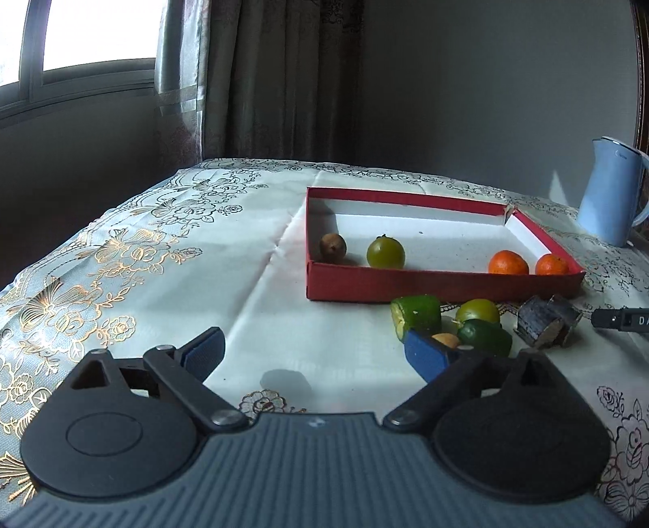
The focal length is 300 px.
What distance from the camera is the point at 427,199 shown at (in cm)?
39.0

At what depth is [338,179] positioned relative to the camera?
0.541 metres

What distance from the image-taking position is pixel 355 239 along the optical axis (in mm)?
332

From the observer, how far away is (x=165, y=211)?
1.242ft

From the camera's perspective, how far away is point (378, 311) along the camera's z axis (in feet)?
0.754

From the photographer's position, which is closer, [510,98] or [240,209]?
[240,209]

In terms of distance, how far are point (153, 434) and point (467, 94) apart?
1.353 meters

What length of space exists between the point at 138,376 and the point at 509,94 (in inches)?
53.57

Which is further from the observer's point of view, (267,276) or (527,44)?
(527,44)

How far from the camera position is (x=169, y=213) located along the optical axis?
37.4 cm

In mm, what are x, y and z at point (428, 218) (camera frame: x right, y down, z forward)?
(154, -54, 395)

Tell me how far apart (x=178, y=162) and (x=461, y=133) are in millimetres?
1064

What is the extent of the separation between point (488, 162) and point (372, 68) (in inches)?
25.77

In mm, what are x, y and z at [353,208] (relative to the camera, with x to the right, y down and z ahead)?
(48, -63, 387)

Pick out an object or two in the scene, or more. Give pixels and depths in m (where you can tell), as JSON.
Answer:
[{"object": "green round fruit", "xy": [385, 252], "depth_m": 0.255}, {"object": "light blue kettle", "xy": [611, 191]}, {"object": "small brown fruit", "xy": [333, 248], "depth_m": 0.271}, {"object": "red tray", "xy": [406, 284], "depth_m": 0.226}, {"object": "small tan fruit", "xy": [445, 339]}, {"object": "flowered tablecloth", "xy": [142, 264], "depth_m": 0.264}]

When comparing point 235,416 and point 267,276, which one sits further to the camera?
point 267,276

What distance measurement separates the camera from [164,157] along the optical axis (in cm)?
70.5

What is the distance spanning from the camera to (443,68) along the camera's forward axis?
1.005m
